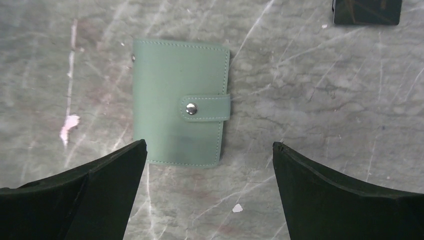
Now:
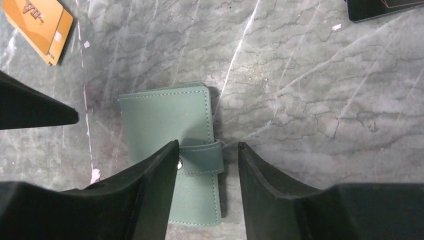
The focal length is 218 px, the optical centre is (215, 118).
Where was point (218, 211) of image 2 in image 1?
[218, 154]
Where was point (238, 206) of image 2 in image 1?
[232, 151]
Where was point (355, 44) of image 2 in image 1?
[332, 40]
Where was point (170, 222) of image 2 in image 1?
[169, 165]
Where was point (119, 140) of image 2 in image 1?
[115, 86]
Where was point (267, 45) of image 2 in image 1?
[278, 26]
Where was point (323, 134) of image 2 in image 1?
[304, 97]
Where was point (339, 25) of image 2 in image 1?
[326, 25]
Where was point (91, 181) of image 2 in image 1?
[62, 131]
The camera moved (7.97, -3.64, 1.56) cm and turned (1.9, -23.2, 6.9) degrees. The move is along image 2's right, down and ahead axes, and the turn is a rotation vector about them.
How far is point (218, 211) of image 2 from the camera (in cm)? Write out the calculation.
Same point in image 1: (218, 154)
Lens distortion: small
Corrected for the turn = (218, 154) rotated by (-1.9, 23.2, -6.9) degrees = (318, 159)
Disparity in x = 318 - 218 = 100 px
Pixels from centre = 318 - 215 = 103 px
Depth = (focal length * move right - pixels from centre * move ahead) / disparity = (218 * 7.97 - 103 * 1.56) / 100 = (1737.46 - 160.68) / 100 = 1576.78 / 100 = 15.8 cm
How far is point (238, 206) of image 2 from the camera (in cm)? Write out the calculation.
Same point in image 1: (232, 151)
Lens distortion: small
Corrected for the turn = (232, 151) rotated by (-1.9, 23.2, -6.9) degrees = (335, 155)
Disparity in x = 335 - 238 = 97 px
Pixels from centre = 335 - 215 = 120 px
Depth = (focal length * move right - pixels from centre * move ahead) / disparity = (218 * 7.97 - 120 * 1.56) / 97 = (1737.46 - 187.2) / 97 = 1550.26 / 97 = 16.0 cm
